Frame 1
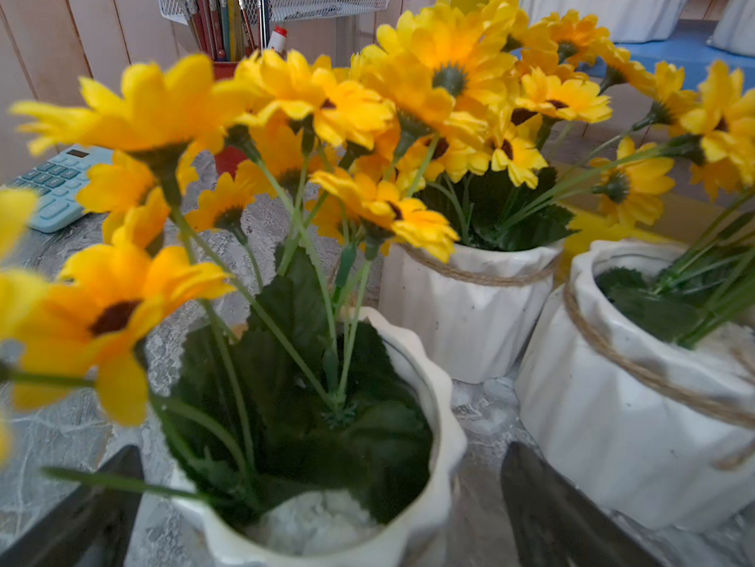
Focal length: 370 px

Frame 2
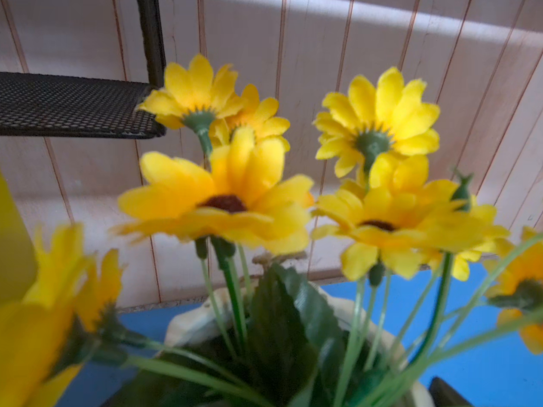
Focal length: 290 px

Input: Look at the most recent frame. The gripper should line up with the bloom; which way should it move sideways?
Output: right
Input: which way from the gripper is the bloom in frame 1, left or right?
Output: right
